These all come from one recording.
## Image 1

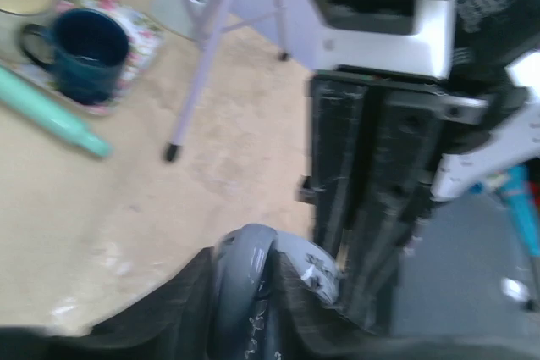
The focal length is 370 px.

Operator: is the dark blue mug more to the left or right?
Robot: Left
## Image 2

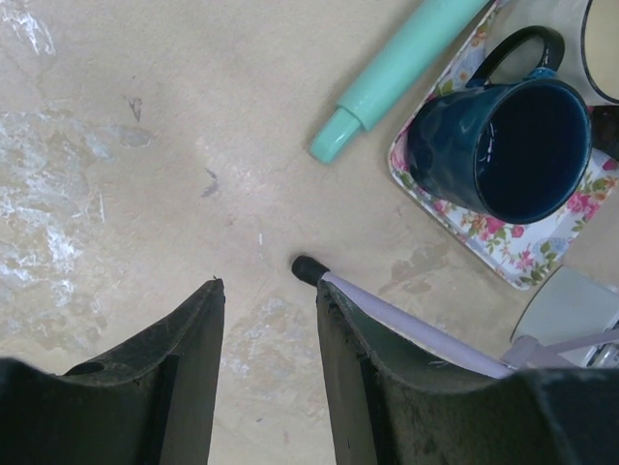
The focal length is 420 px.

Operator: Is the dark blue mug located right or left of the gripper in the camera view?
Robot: Right
